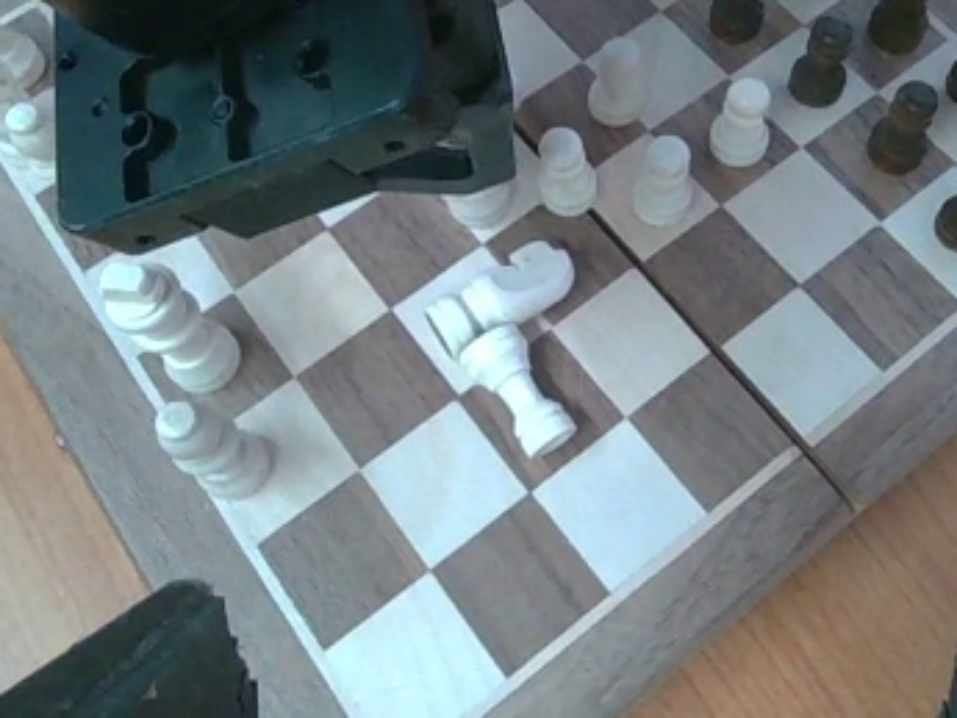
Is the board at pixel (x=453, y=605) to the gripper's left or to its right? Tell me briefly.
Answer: Left, that's it.
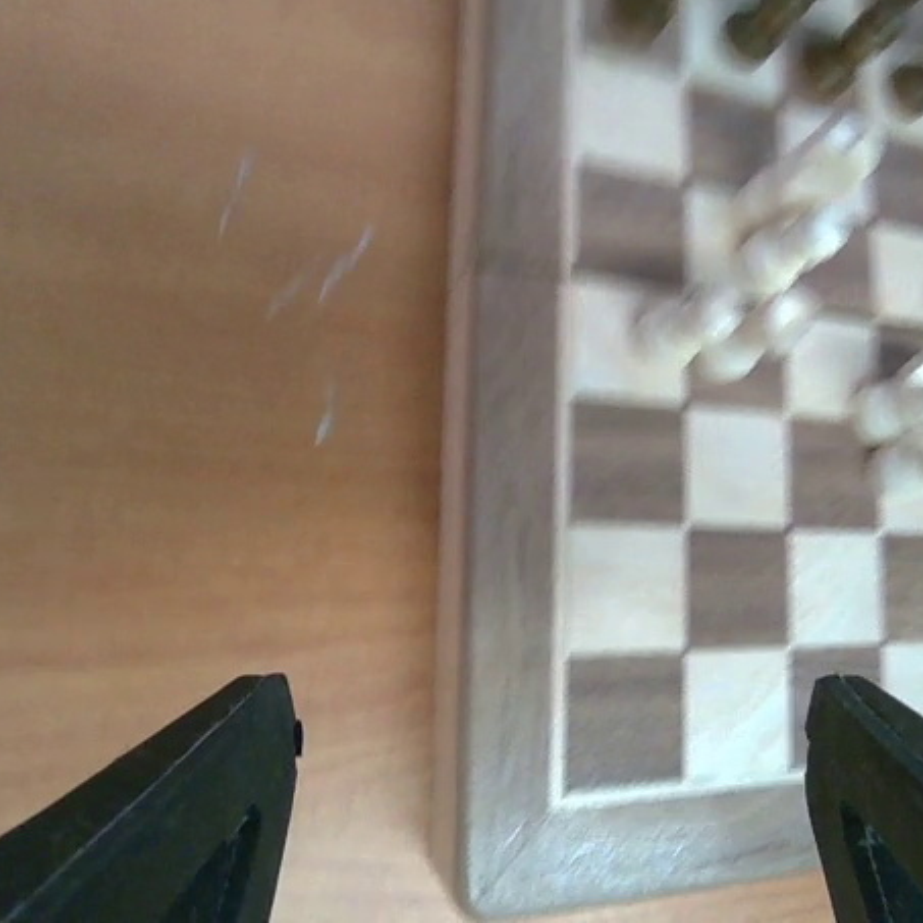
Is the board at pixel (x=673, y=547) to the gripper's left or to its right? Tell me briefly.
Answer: Right, that's it.
